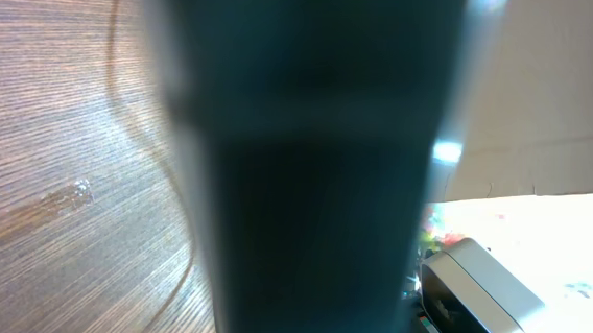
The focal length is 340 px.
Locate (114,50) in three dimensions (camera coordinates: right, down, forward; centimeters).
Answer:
(-14.0, -8.9, 26.6)

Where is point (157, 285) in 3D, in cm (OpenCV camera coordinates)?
(-11.5, 9.8, 28.2)

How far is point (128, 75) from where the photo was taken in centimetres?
27.6

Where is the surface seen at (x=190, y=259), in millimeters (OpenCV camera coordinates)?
(-99, 87, 319)

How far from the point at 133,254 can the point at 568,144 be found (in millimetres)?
917

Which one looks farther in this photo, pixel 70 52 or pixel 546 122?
pixel 546 122

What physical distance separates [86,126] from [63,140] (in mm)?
19

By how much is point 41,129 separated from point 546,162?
3.146ft

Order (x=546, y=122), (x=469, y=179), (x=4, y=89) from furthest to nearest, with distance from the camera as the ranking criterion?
(x=469, y=179) → (x=546, y=122) → (x=4, y=89)

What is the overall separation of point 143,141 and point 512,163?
854 mm

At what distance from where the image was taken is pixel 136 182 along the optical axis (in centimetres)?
27.3

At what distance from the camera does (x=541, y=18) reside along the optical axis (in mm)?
665

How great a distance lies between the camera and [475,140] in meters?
0.825

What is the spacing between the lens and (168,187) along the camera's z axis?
11.95 inches

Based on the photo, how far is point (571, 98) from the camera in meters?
0.714

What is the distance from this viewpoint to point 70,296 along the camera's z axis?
0.720 feet

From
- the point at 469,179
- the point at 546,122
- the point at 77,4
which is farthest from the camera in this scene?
the point at 469,179

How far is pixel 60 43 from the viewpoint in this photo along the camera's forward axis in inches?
9.03

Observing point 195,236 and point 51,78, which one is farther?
point 195,236

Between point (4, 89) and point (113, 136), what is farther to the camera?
point (113, 136)

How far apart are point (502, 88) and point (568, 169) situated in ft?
0.874

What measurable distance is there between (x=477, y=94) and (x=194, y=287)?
0.743 metres

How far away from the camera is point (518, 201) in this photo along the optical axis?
0.852 meters
